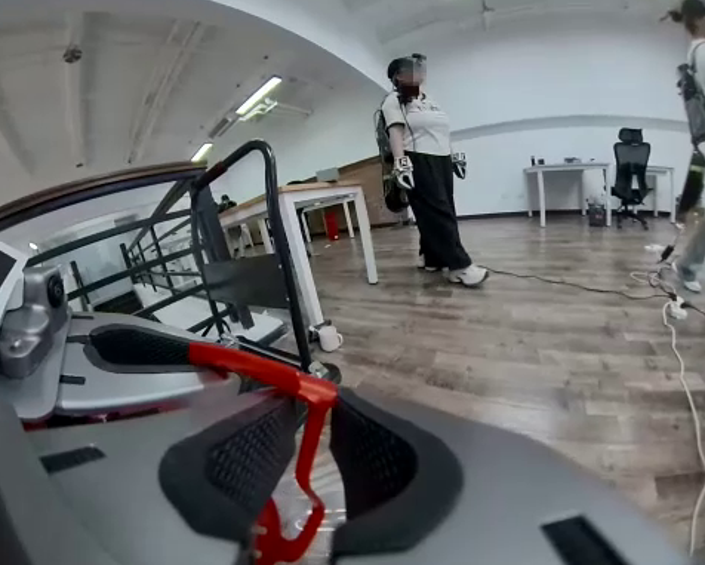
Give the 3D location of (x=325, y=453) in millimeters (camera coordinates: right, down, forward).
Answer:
(-62, 486, 545)

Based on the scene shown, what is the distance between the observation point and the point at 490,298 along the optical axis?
1.17 metres

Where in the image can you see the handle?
[231, 362]

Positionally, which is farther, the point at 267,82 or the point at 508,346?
the point at 267,82

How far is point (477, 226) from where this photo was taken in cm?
303.9

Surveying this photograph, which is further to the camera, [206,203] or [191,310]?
[191,310]

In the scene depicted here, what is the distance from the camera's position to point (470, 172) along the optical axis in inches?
130.74

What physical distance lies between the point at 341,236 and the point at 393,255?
8.099ft

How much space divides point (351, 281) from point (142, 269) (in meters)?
1.48

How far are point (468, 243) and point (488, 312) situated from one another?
1.45 m

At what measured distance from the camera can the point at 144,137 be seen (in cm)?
295.4

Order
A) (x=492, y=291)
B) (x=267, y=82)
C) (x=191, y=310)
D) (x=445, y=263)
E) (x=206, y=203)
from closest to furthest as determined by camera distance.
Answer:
(x=206, y=203) < (x=492, y=291) < (x=445, y=263) < (x=191, y=310) < (x=267, y=82)

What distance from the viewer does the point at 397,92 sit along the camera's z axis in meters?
1.20

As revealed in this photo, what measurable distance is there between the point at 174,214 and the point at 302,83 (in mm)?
4419

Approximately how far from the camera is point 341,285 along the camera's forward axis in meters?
1.82

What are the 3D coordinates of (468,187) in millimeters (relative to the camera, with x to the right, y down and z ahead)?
(1956, -1539, 3429)

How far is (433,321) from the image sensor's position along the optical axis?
1091 millimetres

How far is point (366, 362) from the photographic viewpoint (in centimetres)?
89.8
